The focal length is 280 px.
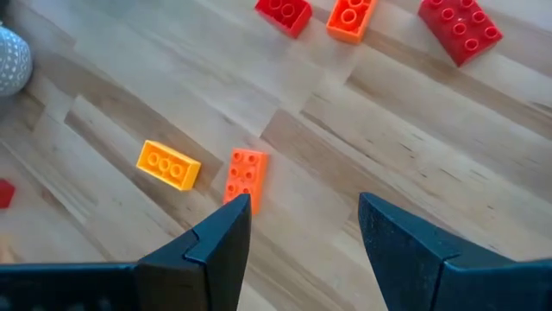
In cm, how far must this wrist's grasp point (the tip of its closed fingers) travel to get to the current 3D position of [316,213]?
17.2

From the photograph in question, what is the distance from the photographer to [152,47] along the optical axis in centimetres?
33.8

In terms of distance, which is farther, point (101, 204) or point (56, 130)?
point (56, 130)

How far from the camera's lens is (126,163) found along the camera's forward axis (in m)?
0.338

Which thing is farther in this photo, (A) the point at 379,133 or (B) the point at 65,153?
(B) the point at 65,153

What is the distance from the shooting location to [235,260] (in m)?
0.082

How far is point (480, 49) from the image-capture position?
8.97 inches

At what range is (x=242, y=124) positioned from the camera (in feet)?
0.988

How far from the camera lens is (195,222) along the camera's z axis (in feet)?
1.014

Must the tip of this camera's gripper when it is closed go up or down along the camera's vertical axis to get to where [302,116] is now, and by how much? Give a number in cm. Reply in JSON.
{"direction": "up", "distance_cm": 6.0}

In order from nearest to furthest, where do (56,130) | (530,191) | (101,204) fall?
(530,191) < (101,204) < (56,130)

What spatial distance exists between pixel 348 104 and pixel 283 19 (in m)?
0.104

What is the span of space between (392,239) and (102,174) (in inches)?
14.48

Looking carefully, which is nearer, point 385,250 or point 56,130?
point 385,250

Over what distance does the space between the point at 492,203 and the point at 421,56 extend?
5.65 inches

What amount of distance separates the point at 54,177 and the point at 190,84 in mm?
229

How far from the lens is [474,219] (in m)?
0.240

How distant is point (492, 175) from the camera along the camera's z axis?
23.8 cm

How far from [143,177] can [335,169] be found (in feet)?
0.734

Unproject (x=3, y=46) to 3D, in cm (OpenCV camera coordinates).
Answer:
(-33.8, -13.5, 34.0)

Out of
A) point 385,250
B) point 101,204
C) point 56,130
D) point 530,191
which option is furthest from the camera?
point 56,130

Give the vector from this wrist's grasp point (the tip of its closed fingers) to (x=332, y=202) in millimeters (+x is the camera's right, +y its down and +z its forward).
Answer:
(40, 26, 163)

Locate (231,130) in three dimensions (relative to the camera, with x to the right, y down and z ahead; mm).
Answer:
(-53, -29, 304)

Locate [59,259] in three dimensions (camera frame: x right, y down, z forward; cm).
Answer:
(-28.5, 13.2, 35.7)

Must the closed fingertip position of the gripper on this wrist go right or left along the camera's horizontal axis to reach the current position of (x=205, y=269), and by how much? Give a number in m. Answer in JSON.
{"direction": "left", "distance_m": 0.026}

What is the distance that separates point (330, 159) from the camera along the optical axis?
275 mm

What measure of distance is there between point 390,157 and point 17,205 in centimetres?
48.3
